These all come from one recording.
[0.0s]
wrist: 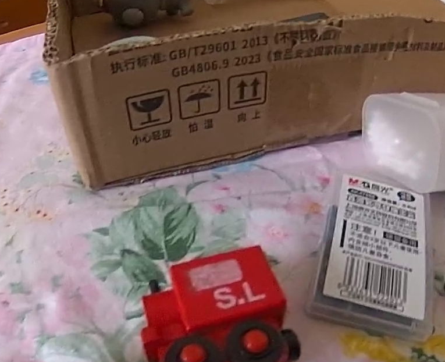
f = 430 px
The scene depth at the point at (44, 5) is 100 centimeters.
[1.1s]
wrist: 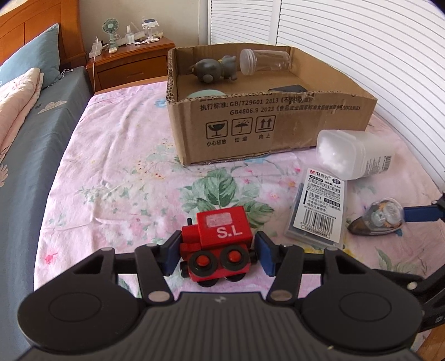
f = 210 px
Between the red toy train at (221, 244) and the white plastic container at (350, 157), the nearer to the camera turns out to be the red toy train.
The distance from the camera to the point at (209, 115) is 17 centimeters.
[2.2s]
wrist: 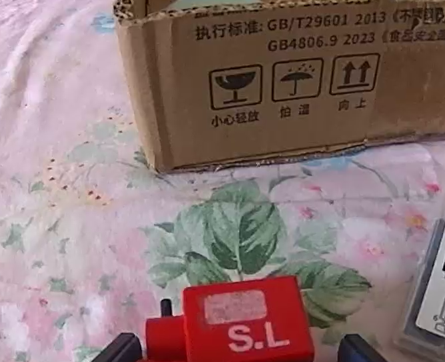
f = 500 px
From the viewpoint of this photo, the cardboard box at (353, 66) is 19 centimeters away.
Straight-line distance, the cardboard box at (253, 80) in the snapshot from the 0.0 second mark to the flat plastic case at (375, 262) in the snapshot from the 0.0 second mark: 10 centimeters.
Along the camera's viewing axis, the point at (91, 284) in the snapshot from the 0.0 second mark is 18 centimeters out.
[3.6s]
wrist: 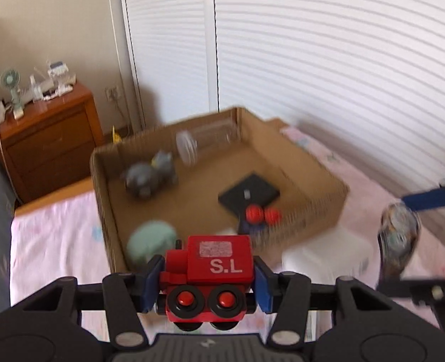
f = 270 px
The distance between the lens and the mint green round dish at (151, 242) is 27 centimeters.
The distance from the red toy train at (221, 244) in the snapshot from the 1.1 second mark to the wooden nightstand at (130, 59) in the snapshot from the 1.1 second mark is 107 centimeters.
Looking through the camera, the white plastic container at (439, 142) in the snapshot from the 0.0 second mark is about 19 centimeters away.
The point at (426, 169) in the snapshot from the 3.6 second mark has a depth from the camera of 41 centimeters.
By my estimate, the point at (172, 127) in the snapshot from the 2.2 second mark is 20 centimeters from the camera.
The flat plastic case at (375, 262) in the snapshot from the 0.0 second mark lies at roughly 18 centimeters from the camera.
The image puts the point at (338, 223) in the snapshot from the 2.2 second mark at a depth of 19 centimeters.
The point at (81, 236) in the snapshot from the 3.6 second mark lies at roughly 32 centimeters from the camera.
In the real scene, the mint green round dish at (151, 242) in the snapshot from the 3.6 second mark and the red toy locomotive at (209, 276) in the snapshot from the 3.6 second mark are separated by 16 centimeters, point to point.
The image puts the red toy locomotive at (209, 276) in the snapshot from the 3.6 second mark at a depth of 12 centimeters.
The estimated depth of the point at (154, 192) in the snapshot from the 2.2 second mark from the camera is 21 centimeters.
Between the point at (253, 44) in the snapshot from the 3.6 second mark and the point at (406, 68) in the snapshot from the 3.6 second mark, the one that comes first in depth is the point at (406, 68) in the snapshot from the 3.6 second mark.
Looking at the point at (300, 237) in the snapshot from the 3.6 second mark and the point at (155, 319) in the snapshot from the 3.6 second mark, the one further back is the point at (300, 237) in the snapshot from the 3.6 second mark.
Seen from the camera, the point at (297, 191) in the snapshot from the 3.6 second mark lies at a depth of 35 centimeters.
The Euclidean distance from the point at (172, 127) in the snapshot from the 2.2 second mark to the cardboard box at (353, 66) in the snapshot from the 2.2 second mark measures 8 centimeters.
